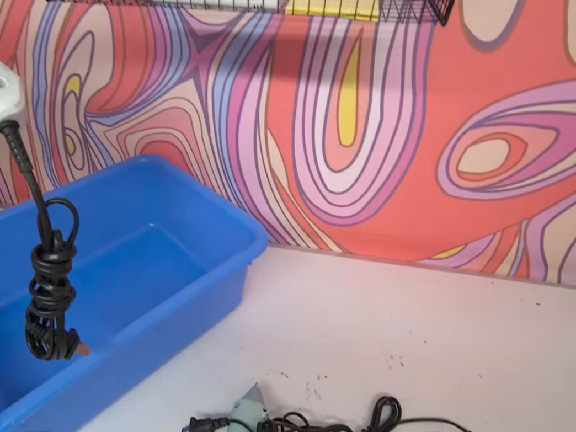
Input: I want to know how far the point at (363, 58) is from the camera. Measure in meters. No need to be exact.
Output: 0.54 meters or so.
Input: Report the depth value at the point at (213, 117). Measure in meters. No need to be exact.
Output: It's roughly 0.60 meters from the lens.
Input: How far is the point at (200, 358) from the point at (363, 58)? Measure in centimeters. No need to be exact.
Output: ~44 centimeters
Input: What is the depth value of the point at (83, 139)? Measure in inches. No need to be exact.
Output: The point at (83, 139) sits about 25 inches away.
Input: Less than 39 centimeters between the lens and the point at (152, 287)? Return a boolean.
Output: False
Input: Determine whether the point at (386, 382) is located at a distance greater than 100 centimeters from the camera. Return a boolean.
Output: False
